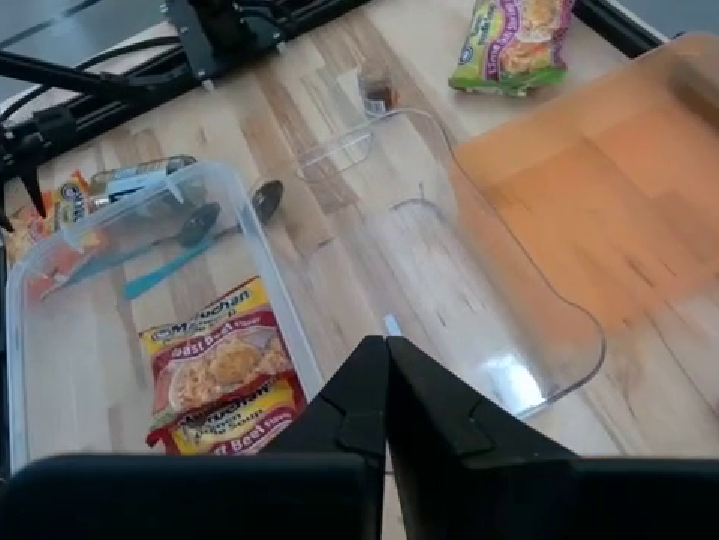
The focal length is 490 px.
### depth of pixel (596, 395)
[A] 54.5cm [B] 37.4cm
[B]

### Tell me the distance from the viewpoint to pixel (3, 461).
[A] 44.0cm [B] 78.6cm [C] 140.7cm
[A]

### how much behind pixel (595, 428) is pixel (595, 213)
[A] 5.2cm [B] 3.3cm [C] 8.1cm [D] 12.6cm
[C]

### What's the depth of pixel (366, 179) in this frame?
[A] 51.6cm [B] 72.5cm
[A]

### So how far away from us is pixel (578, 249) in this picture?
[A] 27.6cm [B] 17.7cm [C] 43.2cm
[C]

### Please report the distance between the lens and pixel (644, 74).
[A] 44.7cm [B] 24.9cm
[A]

